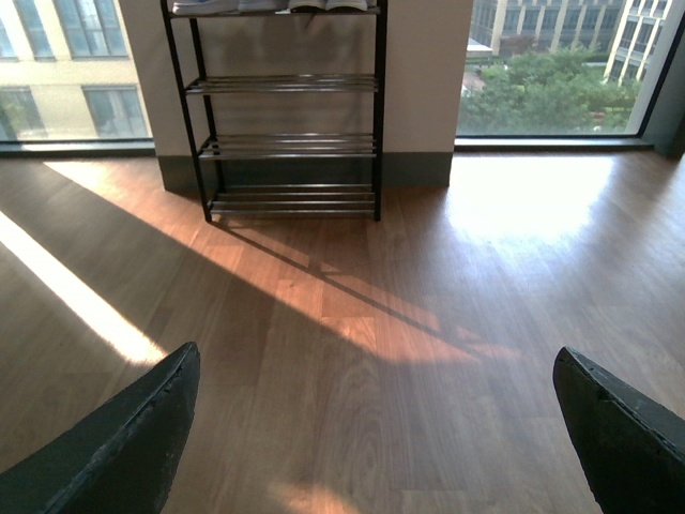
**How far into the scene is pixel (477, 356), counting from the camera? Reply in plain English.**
0.78 m from the camera.

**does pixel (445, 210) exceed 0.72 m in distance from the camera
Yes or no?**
Yes

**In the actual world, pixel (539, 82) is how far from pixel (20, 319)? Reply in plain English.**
My estimate is 1.75 m.

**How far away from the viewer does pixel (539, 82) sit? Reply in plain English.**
1.57 m from the camera.

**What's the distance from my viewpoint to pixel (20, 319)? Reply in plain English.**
Roughly 0.88 m from the viewpoint.

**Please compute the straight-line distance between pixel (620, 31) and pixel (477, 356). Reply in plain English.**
About 1.40 m.

